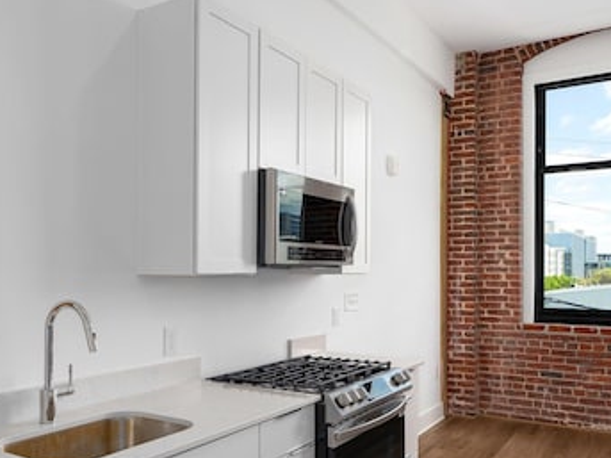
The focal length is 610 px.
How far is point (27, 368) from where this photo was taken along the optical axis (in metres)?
2.01

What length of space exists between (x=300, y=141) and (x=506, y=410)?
12.4 ft

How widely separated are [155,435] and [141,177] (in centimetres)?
102

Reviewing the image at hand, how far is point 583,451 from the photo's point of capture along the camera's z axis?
455 cm

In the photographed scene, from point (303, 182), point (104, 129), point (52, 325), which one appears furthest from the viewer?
point (303, 182)

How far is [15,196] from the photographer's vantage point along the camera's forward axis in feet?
6.68

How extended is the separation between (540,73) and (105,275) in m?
4.66

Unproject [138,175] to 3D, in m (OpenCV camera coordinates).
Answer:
(-0.68, -0.21, 2.47)

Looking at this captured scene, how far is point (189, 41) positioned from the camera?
7.79 ft

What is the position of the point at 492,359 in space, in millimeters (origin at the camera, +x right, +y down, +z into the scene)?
(1726, 1210, 5614)

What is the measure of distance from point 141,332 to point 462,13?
12.7 feet

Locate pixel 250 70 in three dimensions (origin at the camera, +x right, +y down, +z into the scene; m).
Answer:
(-0.23, -0.65, 2.61)

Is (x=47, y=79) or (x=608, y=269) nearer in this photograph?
(x=47, y=79)

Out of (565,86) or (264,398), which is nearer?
(264,398)

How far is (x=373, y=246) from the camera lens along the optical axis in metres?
4.42

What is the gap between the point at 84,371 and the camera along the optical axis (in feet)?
7.24

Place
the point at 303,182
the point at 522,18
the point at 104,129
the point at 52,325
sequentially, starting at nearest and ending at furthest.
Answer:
the point at 52,325, the point at 104,129, the point at 303,182, the point at 522,18

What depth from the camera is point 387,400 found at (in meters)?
2.71

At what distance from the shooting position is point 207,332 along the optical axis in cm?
280

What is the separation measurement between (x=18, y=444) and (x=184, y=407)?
57 centimetres

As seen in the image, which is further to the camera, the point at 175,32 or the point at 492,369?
the point at 492,369

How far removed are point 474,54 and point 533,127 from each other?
2.86 feet

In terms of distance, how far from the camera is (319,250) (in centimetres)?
292
